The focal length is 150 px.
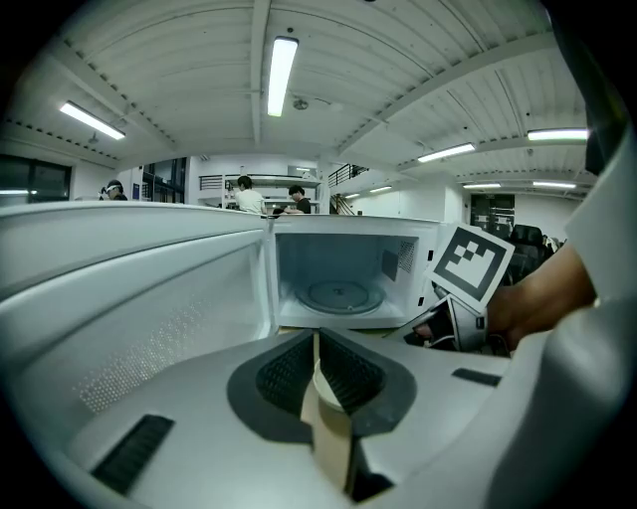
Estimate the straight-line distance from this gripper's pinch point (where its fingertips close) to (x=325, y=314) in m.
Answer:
0.228

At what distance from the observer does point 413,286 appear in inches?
11.30

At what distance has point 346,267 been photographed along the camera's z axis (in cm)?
54.5

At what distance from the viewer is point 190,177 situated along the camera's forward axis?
13.508ft

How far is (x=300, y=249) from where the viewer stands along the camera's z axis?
0.539 metres

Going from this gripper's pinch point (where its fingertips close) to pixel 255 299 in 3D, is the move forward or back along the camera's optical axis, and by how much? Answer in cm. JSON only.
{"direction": "forward", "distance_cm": 12.1}

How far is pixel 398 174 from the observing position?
383.9cm

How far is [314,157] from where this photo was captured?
3.130 m

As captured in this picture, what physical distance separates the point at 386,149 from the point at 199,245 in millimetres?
4207

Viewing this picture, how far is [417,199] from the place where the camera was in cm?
425.8

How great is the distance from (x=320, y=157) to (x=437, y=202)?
3664mm

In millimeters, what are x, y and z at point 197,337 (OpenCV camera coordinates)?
(-97, 67, 93)

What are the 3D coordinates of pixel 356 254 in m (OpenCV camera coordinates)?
(0.140, 0.001, 0.534)

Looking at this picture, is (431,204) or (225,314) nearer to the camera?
(225,314)

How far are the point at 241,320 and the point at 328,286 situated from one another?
1.025 feet

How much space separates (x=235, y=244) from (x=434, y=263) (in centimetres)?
20.7

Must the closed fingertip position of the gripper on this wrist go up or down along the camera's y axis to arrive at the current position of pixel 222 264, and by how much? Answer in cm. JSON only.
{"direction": "up", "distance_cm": 4.3}

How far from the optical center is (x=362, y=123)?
2198mm

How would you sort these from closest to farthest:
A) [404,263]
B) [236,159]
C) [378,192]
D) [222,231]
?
[222,231]
[404,263]
[236,159]
[378,192]

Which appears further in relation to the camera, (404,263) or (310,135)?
(310,135)

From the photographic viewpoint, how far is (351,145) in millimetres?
2764

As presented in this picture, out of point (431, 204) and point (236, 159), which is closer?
point (431, 204)

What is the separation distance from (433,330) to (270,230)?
28.8 centimetres

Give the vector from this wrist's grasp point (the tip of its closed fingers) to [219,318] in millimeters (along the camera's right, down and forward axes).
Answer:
(-107, 11, 18)

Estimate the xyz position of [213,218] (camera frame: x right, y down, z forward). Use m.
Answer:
(-0.088, -0.031, 0.110)

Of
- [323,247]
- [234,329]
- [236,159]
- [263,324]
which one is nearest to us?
[234,329]

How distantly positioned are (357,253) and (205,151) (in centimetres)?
383.4
